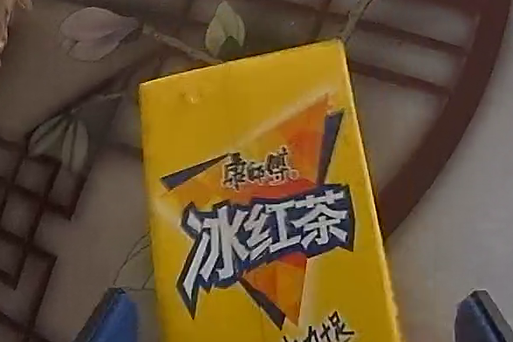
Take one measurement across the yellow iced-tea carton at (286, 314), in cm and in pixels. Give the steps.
Actual span ≈ 5.3 cm
Endpoints: (164, 337), (391, 296)
Span in pixels = sqrt((391 - 164)^2 + (337 - 296)^2) = 231 px
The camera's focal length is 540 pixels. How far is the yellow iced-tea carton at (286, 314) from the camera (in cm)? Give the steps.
Depth = focal length * actual span / span in pixels = 540 * 5.3 / 231 = 12.4 cm
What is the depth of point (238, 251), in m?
0.124
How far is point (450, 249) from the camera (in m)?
0.156
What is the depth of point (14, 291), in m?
0.168
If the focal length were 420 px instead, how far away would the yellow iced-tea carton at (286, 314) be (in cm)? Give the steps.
Depth = focal length * actual span / span in pixels = 420 * 5.3 / 231 = 9.6 cm
